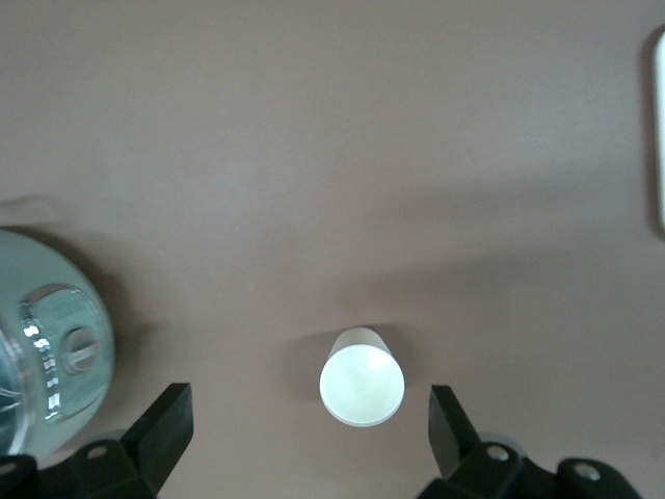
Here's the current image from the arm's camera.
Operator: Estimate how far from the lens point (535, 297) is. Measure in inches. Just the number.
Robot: 17.1
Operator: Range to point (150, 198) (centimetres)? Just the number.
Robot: 42.6
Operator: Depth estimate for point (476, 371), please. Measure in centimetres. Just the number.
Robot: 44.9
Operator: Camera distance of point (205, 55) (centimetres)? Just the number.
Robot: 40.4
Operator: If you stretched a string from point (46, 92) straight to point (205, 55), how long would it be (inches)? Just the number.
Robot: 6.7
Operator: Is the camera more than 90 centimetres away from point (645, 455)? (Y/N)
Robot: N
